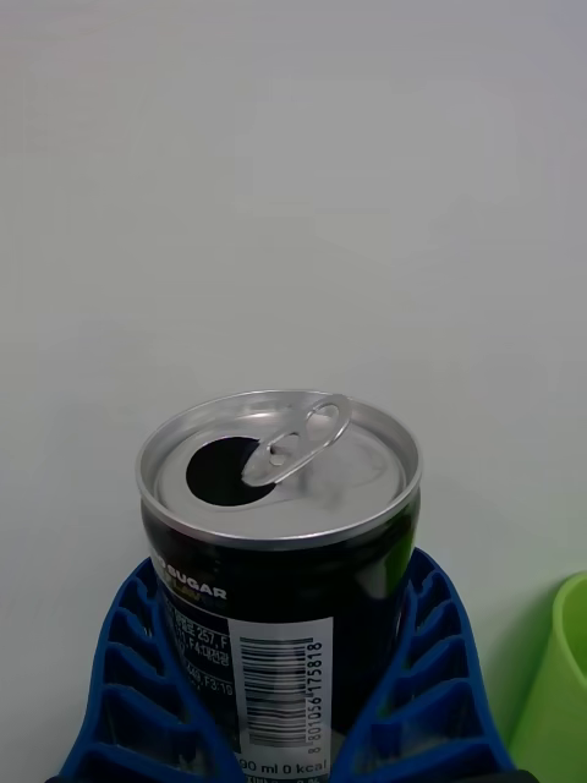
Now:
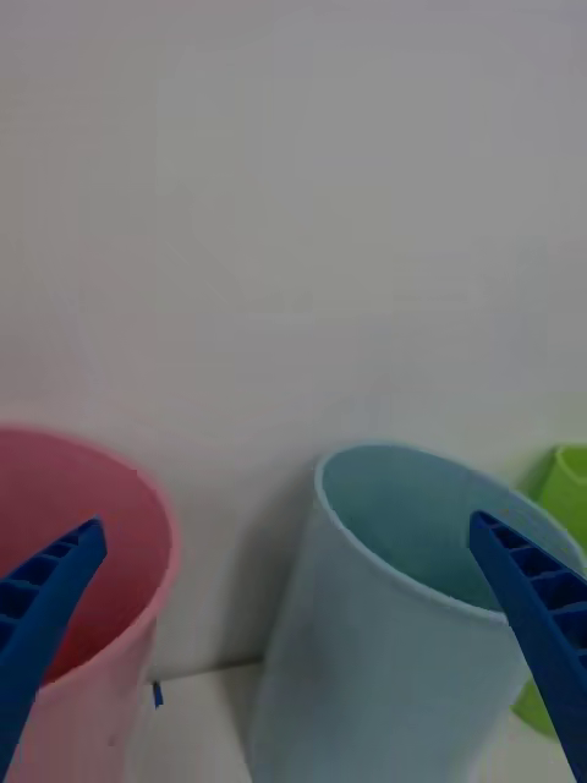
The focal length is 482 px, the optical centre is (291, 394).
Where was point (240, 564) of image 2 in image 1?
out of view
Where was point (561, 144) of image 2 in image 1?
[433, 143]
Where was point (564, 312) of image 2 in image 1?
[520, 404]
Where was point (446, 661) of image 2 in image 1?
out of view
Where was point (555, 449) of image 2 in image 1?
[561, 585]
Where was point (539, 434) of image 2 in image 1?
[526, 574]
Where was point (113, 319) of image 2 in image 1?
out of view
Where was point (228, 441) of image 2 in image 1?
out of view
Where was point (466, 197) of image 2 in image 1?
[257, 272]
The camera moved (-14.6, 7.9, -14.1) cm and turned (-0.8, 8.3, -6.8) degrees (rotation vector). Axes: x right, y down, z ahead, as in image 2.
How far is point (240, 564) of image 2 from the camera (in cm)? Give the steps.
Same point in image 1: out of view, so can't triangulate
Depth ≈ 36.8 cm
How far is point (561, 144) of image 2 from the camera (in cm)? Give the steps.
Same point in image 1: (433, 143)
Lens distortion: small
Without the rotation = (433, 143) rotated by (0.8, -8.3, 6.8) degrees = (389, 158)
Disparity in x = 389 − 561 = -172 px
Pixels from centre = 389 − 291 = 98 px
Depth = (focal length × move right − pixels from centre × move ahead) / disparity = (482 × (-14.6) − 98 × (-14.1)) / (-172) = (-7037.2 − (-1381.8)) / (-172) = -5655.4 / (-172) = 32.9 cm
